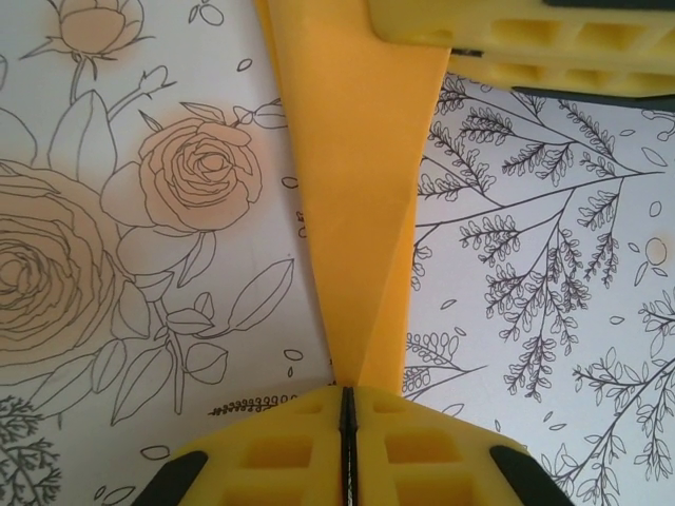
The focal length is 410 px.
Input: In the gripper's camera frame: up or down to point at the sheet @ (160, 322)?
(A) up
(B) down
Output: A
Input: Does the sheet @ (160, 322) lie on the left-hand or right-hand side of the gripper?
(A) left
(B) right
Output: A
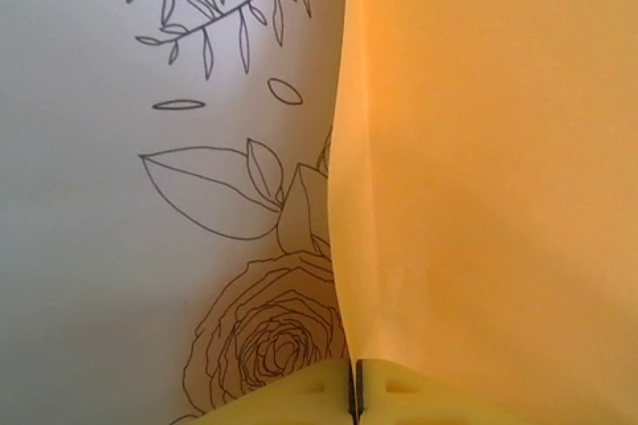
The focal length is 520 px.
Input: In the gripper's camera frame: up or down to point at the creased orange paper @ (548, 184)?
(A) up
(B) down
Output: A
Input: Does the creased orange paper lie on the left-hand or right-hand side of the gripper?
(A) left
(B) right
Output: B
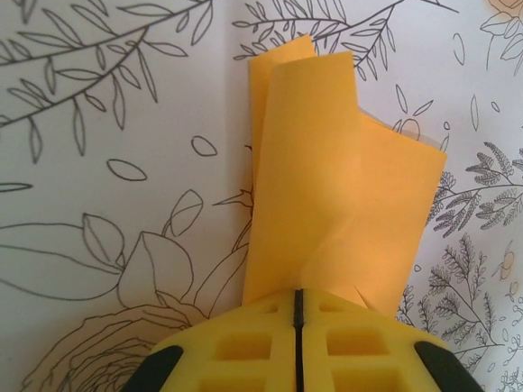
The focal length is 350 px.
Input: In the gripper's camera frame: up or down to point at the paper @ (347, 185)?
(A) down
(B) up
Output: B
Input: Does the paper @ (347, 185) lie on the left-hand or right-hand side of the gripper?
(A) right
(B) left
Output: A
